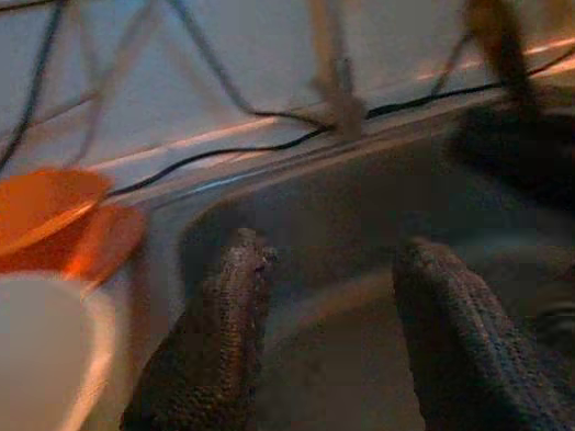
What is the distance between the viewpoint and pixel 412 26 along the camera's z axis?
54.8 centimetres

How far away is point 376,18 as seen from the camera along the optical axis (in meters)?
0.530

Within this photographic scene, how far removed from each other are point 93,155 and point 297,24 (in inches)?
10.35

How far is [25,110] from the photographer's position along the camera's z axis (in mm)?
397

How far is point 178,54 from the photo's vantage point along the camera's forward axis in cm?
46.1

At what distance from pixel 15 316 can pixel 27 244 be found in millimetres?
101

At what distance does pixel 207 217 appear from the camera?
41.2 cm

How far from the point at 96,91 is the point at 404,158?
33.0 cm

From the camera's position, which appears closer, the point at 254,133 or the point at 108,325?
the point at 108,325

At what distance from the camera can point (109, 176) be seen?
0.479m

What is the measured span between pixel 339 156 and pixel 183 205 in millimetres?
173

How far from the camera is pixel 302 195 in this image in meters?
0.464

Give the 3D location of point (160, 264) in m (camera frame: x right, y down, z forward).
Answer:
(-0.093, 0.036, 0.323)

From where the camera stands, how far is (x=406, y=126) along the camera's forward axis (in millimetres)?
509

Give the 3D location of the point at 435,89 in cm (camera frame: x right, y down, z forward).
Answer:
(19.4, -16.6, 57.9)

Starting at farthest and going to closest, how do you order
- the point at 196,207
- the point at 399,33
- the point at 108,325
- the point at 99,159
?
the point at 399,33 > the point at 99,159 > the point at 196,207 > the point at 108,325

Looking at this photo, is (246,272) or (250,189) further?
(250,189)

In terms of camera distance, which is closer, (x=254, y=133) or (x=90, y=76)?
(x=90, y=76)

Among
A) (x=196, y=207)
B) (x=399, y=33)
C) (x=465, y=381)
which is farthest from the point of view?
(x=399, y=33)

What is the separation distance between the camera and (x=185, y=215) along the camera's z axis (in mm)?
405

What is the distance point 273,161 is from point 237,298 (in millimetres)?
426

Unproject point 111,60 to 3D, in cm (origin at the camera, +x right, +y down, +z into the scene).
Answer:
(-17.4, -15.3, 44.0)

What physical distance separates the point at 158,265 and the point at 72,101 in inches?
8.77
